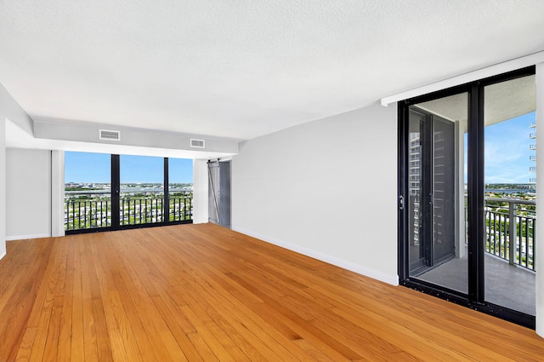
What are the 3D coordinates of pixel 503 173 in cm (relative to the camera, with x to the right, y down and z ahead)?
(210, -7, 241)

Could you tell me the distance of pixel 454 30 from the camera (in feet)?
5.47

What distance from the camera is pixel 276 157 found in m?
5.03

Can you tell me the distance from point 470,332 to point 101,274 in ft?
12.4

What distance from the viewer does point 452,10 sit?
1.48m

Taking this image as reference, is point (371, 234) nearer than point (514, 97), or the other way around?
point (514, 97)

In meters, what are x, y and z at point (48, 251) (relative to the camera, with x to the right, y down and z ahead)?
(-3.61, 1.14, 4.30)

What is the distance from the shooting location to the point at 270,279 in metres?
3.10

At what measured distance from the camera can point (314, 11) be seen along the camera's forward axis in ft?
4.95

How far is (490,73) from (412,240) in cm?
186

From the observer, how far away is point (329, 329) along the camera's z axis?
2.05 m

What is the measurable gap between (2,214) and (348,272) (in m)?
4.14

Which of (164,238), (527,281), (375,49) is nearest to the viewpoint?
(375,49)

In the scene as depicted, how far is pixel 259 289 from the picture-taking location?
9.25ft

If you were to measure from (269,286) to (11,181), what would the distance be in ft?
18.8

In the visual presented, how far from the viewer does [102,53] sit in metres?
1.98

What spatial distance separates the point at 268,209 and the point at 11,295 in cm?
365

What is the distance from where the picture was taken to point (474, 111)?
7.88ft

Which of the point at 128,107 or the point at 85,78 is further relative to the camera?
the point at 128,107

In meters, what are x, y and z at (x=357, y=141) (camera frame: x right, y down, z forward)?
(1.11, -0.51, 3.45)

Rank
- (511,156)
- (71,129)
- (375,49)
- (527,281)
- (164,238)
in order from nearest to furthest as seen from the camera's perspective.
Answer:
(375,49) → (511,156) → (527,281) → (71,129) → (164,238)

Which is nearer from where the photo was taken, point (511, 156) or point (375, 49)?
point (375, 49)

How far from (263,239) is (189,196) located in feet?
12.1
